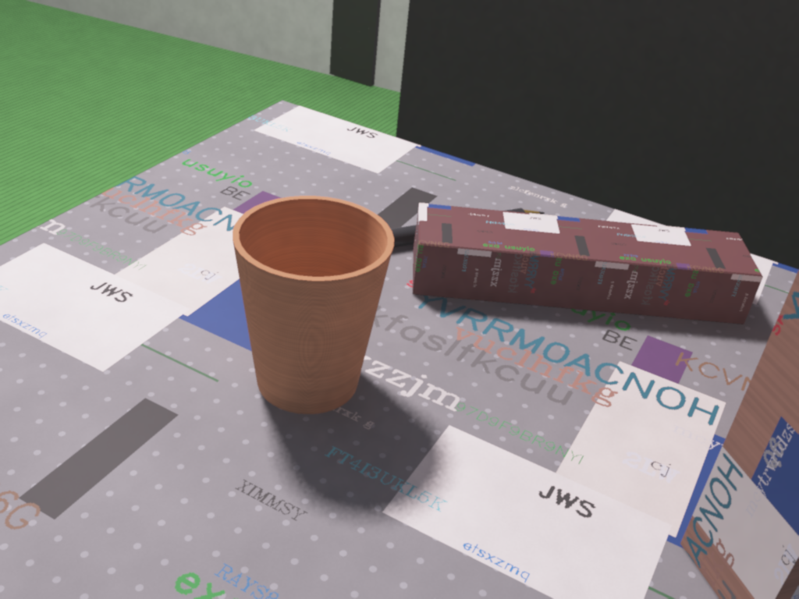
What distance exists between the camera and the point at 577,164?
910 millimetres

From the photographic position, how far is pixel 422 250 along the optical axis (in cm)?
51.1

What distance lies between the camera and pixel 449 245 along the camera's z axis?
0.510 metres

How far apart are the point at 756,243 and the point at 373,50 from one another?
249.6 centimetres

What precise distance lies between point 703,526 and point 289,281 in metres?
0.207

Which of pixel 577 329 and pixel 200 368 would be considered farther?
pixel 577 329

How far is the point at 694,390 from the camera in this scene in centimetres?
48.1

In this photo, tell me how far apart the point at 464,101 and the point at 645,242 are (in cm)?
45.1

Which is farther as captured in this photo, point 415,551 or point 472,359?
point 472,359

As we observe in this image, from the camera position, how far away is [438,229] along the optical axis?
1.717 feet

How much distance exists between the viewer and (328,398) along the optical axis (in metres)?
0.433

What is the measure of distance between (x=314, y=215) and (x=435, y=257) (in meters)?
0.100

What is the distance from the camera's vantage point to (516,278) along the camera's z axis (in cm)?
52.1

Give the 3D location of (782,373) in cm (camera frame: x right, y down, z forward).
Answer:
(14.0, 2.7, 31.8)

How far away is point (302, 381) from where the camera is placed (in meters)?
0.420

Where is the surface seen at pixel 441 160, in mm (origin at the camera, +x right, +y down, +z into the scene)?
(33, -109, 683)

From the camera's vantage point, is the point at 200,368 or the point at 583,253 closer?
the point at 200,368
